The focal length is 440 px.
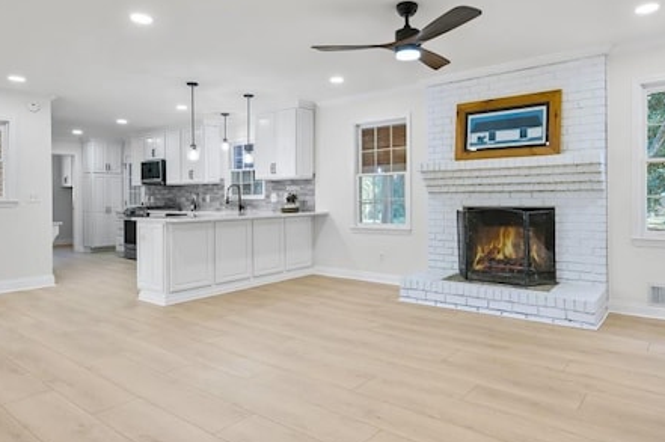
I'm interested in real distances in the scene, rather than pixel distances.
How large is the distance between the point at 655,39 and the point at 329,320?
3999mm

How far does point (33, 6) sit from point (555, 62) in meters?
4.58

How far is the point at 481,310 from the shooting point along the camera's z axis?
4354mm

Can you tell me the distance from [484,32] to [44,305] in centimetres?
532

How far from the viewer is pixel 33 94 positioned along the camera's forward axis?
20.2 ft

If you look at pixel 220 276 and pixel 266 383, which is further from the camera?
pixel 220 276

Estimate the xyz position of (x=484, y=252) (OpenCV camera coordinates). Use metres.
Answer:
(1.70, 0.35, 4.80)

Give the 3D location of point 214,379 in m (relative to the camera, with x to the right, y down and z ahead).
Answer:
(-0.75, 1.02, 2.94)

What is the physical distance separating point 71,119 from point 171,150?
1645mm

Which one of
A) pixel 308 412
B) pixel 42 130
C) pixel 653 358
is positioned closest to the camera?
pixel 308 412

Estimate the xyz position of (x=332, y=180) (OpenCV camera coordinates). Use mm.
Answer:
(23, -609, 6641)

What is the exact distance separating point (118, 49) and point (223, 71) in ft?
3.61

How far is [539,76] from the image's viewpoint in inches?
177

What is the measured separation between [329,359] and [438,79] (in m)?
3.56

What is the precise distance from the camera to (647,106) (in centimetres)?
401

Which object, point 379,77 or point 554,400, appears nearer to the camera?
point 554,400

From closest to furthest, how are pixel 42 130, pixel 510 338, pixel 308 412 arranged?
pixel 308 412 → pixel 510 338 → pixel 42 130

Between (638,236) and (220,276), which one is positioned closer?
(638,236)

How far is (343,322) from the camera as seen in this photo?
4177 millimetres

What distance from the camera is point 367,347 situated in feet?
11.3

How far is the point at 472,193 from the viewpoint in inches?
196

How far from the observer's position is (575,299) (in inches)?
149

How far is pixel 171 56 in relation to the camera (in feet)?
15.1
